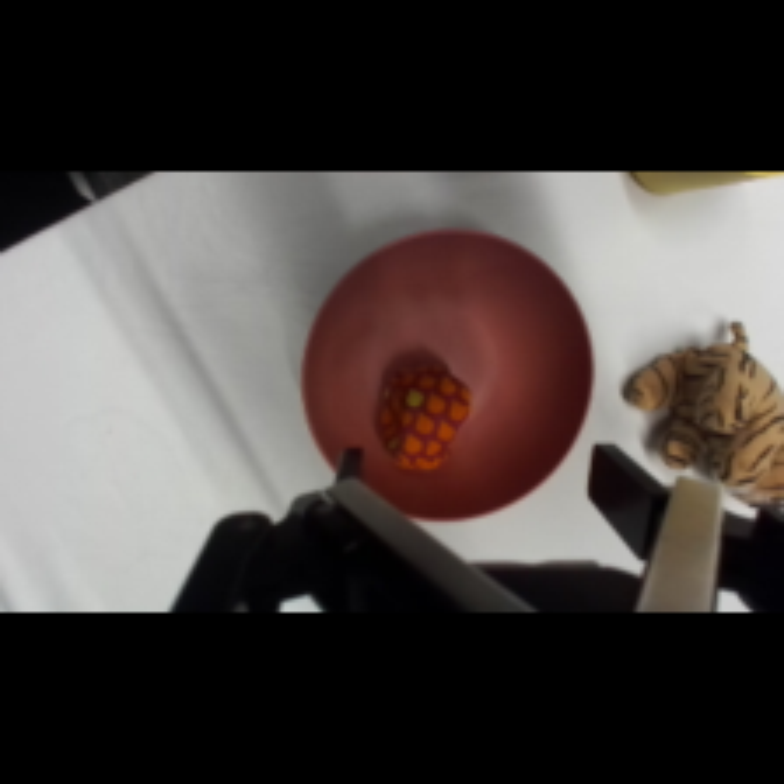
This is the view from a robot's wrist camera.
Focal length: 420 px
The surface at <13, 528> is 0.0 centimetres above the table.
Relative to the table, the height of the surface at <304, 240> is 0.0 centimetres.
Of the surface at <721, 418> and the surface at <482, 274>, the surface at <482, 274> is lower.
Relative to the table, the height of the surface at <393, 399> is 3.6 centimetres.
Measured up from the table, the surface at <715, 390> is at 6.4 centimetres.
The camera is 30.0 centimetres above the table.
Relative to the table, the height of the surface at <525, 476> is 5.0 centimetres.
